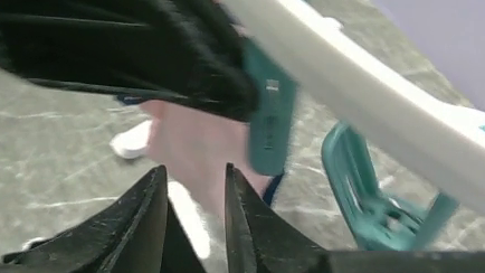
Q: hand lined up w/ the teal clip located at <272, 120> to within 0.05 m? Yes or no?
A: yes
